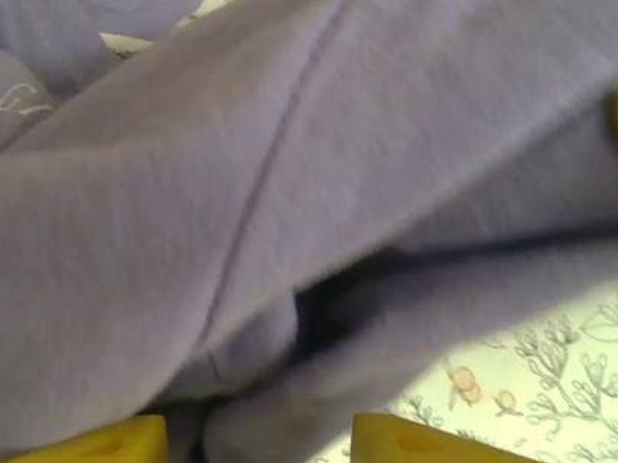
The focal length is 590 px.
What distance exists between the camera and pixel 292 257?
0.075 metres

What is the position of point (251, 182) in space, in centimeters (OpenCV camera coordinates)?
(-0.7, -0.6, 7.5)

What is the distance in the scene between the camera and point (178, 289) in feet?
0.252

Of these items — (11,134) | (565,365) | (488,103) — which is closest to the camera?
(488,103)

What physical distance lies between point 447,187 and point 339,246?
1.5 centimetres

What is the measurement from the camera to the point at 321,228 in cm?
7.4

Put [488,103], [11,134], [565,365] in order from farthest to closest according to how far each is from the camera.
[565,365], [11,134], [488,103]

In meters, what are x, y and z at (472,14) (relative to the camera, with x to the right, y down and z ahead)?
(0.019, -0.025, 0.070)

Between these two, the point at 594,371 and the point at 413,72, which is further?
the point at 594,371

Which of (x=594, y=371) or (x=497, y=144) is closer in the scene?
(x=497, y=144)

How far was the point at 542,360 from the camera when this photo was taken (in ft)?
0.831

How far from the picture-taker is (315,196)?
2.91 inches

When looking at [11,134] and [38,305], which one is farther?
[11,134]

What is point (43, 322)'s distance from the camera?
80mm

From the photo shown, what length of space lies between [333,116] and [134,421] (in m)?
0.052

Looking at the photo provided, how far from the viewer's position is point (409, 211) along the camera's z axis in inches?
2.83

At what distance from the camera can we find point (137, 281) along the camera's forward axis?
0.256ft

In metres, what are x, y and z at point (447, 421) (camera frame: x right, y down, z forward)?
(0.050, 0.070, 0.224)

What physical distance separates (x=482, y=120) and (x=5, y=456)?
0.078 metres

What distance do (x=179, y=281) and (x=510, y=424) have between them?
196mm

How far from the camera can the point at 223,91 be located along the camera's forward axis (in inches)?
3.06

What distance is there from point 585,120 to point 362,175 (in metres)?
0.026

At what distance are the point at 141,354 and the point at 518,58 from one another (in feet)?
0.193
